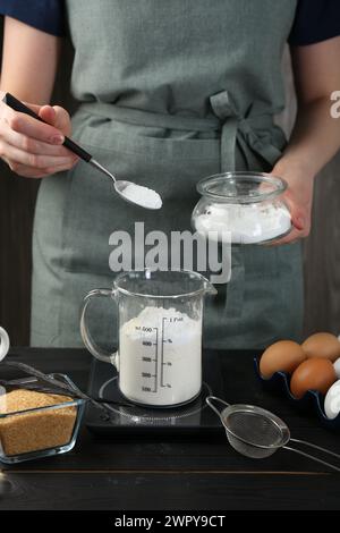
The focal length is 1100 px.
Which is farther from the spot the photo was taken from, the glass jar or the apron bow?
The apron bow.
Does the apron bow measure less than 0.2 metres from side to side? Answer yes or no.
Yes.
The egg at (313, 377) is how far from the camera?
1.21 metres.
Quick check: width of the glass jar?
0.11 metres.
